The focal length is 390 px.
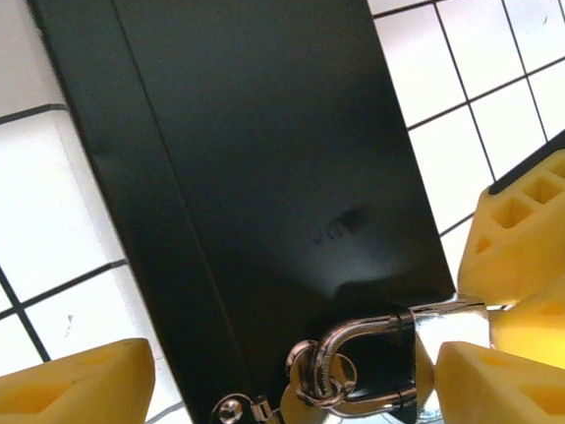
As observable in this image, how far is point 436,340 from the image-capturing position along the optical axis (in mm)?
104

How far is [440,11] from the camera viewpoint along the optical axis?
0.37m

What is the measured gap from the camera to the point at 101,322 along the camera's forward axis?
9.25 inches

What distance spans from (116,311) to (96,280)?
0.02 meters

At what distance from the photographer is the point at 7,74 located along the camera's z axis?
0.22 meters

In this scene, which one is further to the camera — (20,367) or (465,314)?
(20,367)

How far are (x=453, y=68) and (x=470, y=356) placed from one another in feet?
1.17

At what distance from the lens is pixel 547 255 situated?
0.12 meters

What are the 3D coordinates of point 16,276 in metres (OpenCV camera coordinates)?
(-0.150, 0.037, 0.219)

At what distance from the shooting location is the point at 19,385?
0.07 m

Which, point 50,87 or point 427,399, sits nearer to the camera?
point 427,399

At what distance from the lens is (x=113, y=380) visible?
7.5 centimetres

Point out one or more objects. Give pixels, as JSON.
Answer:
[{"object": "black box", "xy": [260, 127]}]

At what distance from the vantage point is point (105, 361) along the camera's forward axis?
0.08 m

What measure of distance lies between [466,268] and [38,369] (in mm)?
113

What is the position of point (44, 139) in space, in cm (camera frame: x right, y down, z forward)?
(-13.9, -4.3, 22.8)

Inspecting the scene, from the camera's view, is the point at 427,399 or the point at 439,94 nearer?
the point at 427,399

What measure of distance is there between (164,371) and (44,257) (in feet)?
0.33
